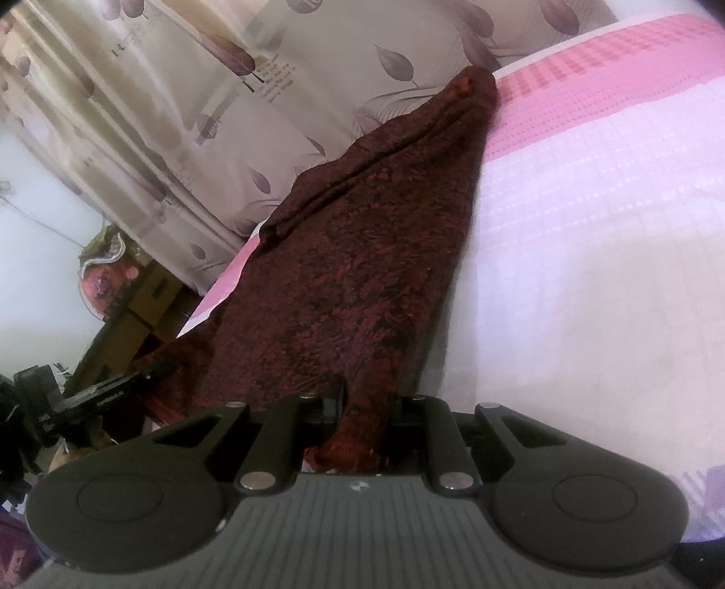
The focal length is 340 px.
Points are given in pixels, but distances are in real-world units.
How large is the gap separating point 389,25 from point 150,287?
1.20 m

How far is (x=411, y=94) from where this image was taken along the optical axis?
1.727 ft

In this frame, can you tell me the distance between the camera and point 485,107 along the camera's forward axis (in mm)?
274

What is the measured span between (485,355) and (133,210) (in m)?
1.39

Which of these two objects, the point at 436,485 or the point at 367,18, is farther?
the point at 367,18

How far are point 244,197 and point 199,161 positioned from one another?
0.568 feet

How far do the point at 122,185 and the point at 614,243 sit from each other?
139.2cm

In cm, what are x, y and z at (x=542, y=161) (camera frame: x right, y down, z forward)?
(12.1, -9.7, 18.9)

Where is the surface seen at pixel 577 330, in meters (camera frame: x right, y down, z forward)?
(0.076, 0.009, 0.102)

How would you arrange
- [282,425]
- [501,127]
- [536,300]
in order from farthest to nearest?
[501,127] > [536,300] > [282,425]

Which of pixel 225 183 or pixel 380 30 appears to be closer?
pixel 380 30

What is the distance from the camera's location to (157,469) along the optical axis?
5.3 cm

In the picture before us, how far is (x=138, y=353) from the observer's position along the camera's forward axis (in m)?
1.10

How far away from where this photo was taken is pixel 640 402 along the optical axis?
7.0cm

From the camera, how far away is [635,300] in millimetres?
90

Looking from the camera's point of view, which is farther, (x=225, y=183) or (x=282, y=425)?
(x=225, y=183)

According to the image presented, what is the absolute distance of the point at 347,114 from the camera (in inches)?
23.74

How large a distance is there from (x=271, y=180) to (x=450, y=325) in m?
0.80

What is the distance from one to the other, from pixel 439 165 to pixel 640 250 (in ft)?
0.64

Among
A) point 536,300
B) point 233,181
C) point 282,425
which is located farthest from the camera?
point 233,181

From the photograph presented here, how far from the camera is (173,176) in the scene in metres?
0.82

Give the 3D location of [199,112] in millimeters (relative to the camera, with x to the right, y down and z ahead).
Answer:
(-416, -494, 685)

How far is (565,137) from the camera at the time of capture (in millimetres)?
188
